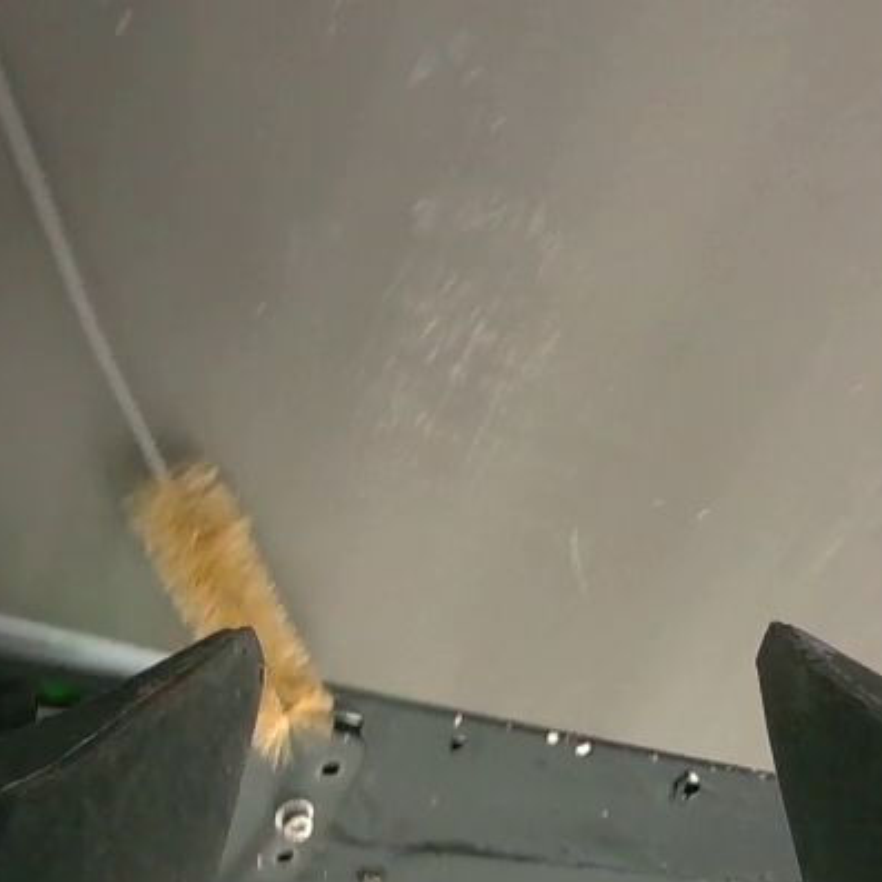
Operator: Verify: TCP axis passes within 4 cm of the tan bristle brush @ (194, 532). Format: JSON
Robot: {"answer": false}
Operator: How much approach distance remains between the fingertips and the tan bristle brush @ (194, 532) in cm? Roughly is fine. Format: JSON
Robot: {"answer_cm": 6}
